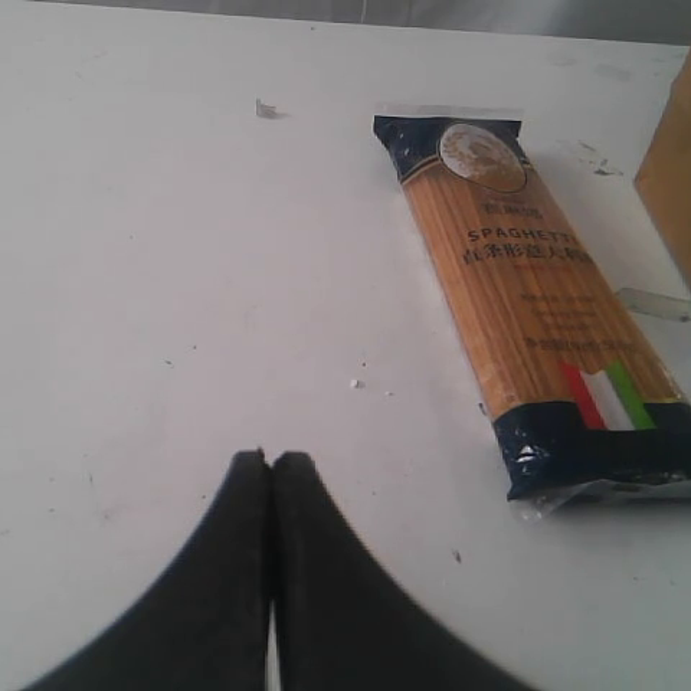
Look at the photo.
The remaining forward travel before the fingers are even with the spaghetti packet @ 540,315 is 9 inches.
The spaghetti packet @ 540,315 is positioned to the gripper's right.
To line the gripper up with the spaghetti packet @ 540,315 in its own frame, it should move 5 inches right and 2 inches down.
